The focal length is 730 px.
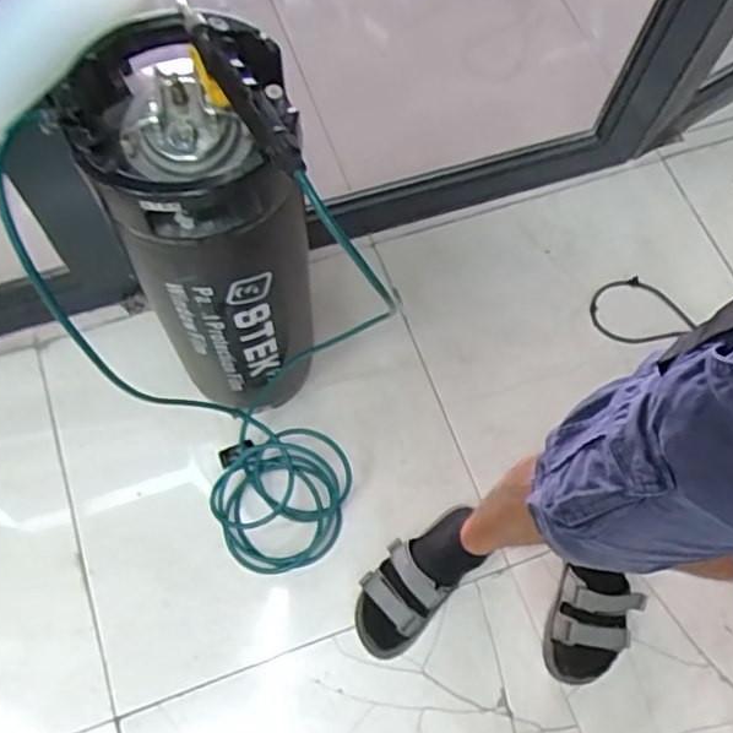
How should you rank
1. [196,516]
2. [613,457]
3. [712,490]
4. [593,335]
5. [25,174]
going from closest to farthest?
[712,490], [613,457], [25,174], [196,516], [593,335]

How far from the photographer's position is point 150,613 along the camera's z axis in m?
1.072

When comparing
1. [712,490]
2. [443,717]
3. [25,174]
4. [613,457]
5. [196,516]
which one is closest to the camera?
[712,490]

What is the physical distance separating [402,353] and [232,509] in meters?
0.389

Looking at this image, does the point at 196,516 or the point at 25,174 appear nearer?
the point at 25,174

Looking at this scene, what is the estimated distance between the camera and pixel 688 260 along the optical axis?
1.318 metres

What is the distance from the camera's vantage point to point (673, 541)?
1.850 ft

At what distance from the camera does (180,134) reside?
0.648 meters

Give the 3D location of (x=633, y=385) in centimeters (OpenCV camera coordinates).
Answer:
(20.2, 1.4, 55.0)

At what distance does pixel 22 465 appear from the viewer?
1168 mm

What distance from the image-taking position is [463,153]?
157.9 cm

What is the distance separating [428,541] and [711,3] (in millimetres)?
884

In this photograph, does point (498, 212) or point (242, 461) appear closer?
point (242, 461)

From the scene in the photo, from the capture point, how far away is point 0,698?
1019 millimetres

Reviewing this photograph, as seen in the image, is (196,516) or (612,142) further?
(612,142)

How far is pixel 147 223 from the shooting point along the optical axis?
65.7 cm

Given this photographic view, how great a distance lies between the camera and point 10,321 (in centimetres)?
119.4

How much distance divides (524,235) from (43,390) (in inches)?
35.00

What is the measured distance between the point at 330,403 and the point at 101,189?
2.058 ft

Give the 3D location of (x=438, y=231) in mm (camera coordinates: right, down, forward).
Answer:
(133, -251, 1344)

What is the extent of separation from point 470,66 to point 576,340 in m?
0.633

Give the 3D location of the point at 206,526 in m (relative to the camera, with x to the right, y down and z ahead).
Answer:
(-0.249, 0.249, 1.138)

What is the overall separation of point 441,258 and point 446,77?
39.1 centimetres
